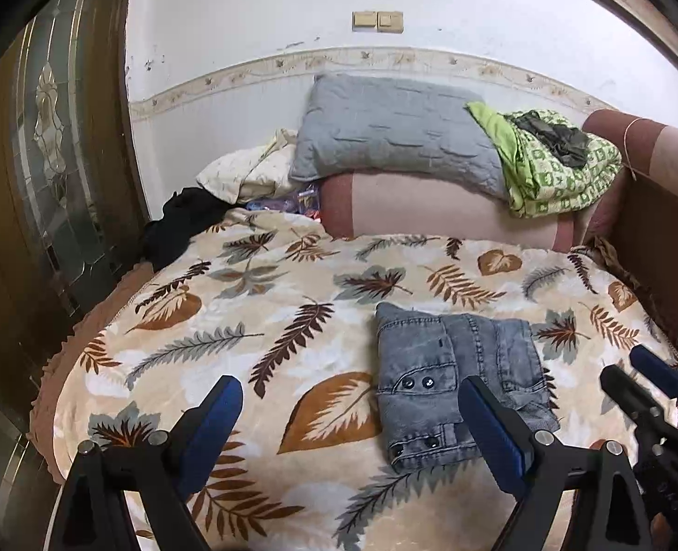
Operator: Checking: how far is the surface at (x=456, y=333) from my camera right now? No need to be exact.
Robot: about 35 cm
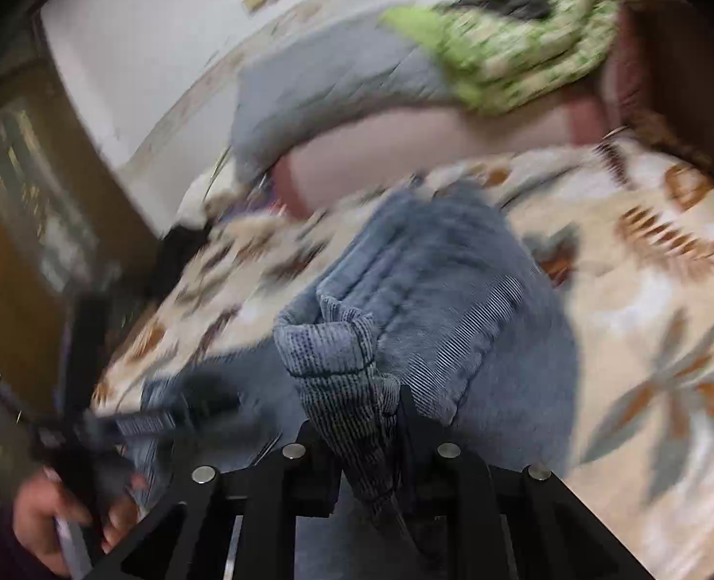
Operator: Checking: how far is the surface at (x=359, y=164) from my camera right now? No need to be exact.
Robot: about 63 cm
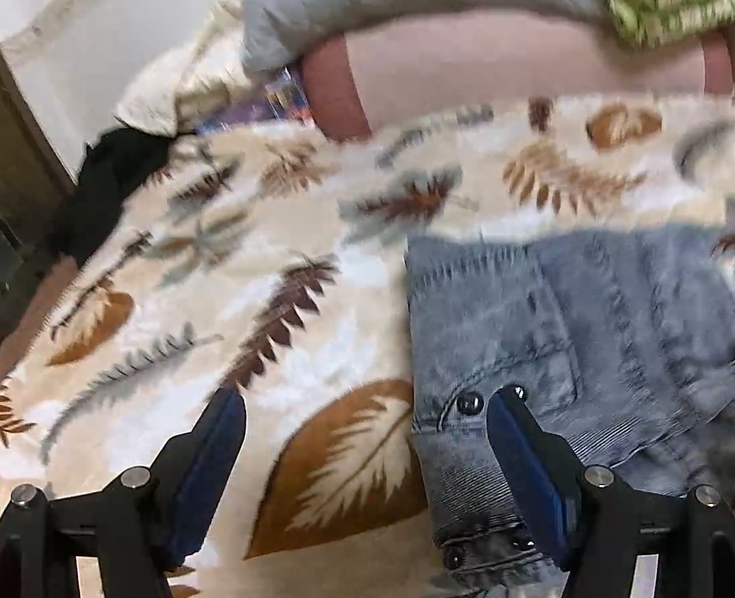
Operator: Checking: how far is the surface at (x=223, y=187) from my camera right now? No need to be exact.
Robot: about 57 cm
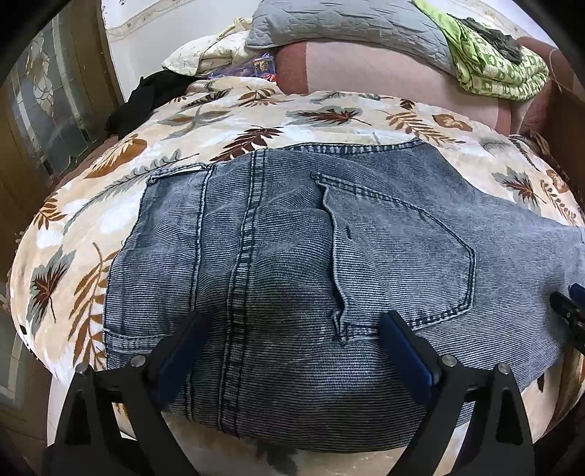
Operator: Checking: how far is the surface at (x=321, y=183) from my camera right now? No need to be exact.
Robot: about 16 cm
